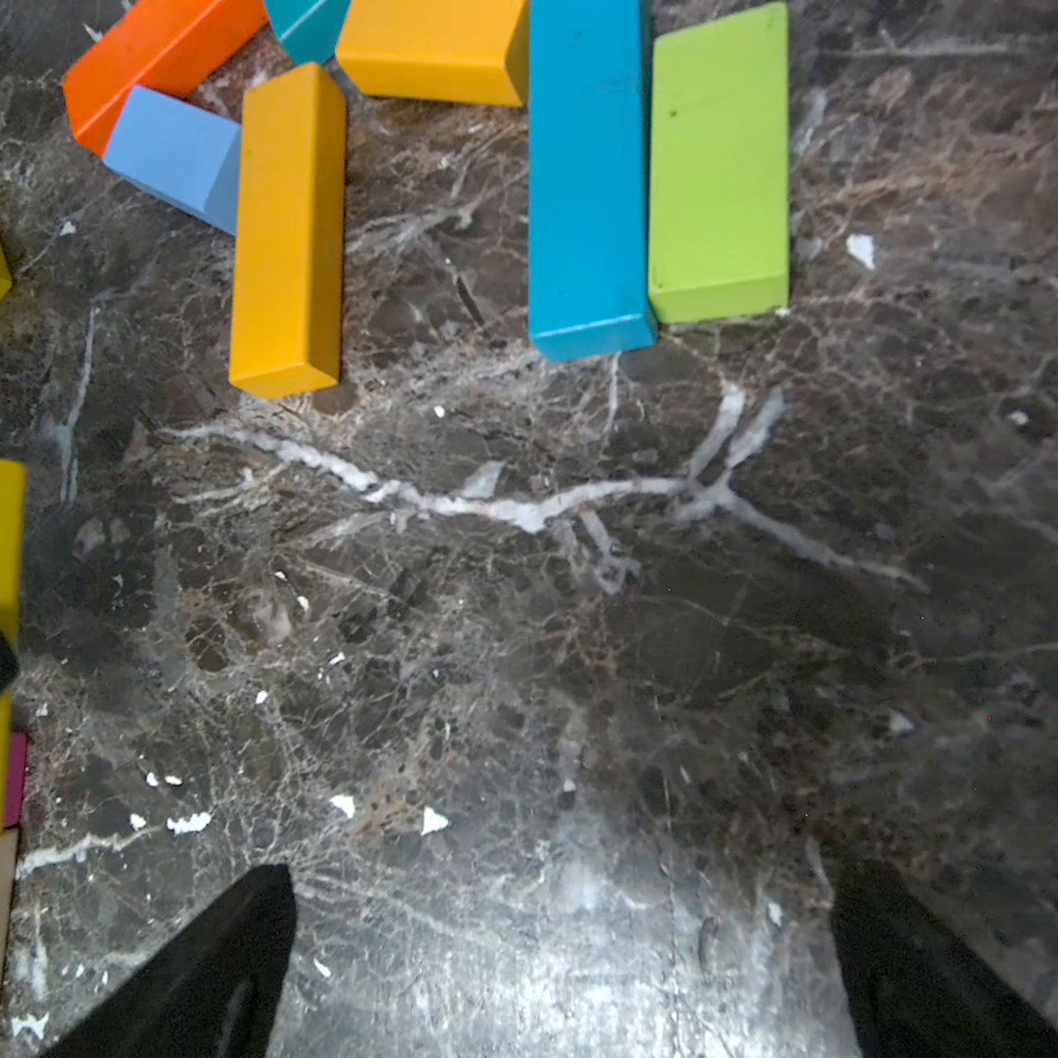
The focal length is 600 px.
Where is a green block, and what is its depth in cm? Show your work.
Pixel: (718, 113)
Endpoints: (651, 162), (788, 162)
Span in the image = 788 − 651 = 137 px
Real span ≈ 3.0 cm
Distance = focal length × real span ÷ span in the image = 600 × 3.0 ÷ 137 = 13.1 cm
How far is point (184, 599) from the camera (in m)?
0.19
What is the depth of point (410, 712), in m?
0.16
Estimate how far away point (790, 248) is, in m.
0.14
